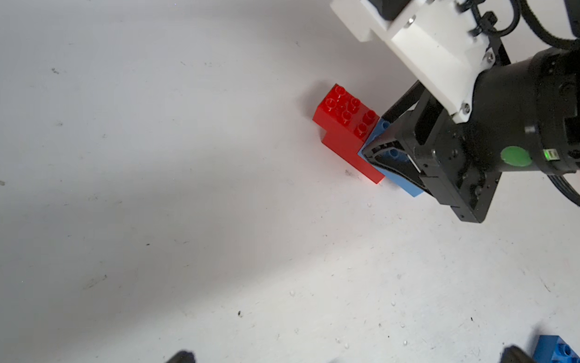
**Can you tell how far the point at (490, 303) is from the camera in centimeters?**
26.0

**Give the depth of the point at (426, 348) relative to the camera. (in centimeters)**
23.8

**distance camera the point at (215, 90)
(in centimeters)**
29.1

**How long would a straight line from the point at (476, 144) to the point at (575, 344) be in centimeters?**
25.7

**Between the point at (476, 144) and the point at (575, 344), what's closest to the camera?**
point at (476, 144)

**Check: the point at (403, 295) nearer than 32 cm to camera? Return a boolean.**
True

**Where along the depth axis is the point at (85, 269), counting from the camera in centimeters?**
22.6

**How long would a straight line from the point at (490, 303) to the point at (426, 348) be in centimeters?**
8.0

